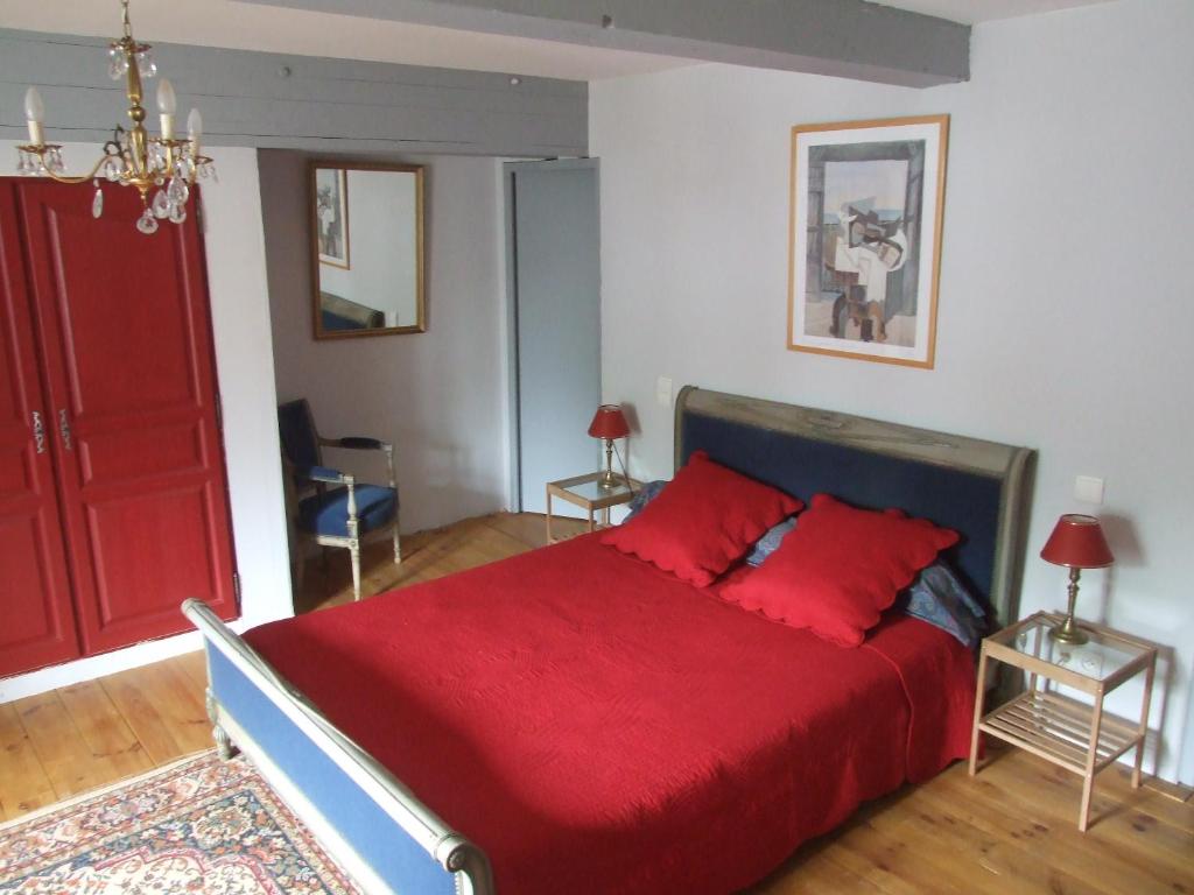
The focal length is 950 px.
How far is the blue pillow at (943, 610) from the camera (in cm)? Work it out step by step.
Opposite edges: (908, 589), (986, 631)
Actual size ~ 28.7 cm
Size in the image = sqrt((986 - 908)**2 + (631 - 589)**2) = 89 px
Depth = focal length * actual size / size in the image = 950 * 28.7 / 89 = 306.3 cm
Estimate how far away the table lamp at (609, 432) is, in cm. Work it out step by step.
Opposite edges: (608, 404), (608, 490)
Actual size ~ 39.1 cm
Size in the image = 490 - 404 = 86 px
Depth = focal length * actual size / size in the image = 950 * 39.1 / 86 = 431.9 cm
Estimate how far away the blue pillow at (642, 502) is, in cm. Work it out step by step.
Opposite edges: (624, 520), (667, 480)
Actual size ~ 25.0 cm
Size in the image = sqrt((667 - 624)**2 + (520 - 480)**2) = 59 px
Depth = focal length * actual size / size in the image = 950 * 25.0 / 59 = 402.5 cm
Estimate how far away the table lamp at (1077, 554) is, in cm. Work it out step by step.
Opposite edges: (1095, 516), (1053, 636)
Actual size ~ 36.6 cm
Size in the image = sqrt((1095 - 1053)**2 + (636 - 516)**2) = 127 px
Depth = focal length * actual size / size in the image = 950 * 36.6 / 127 = 273.8 cm
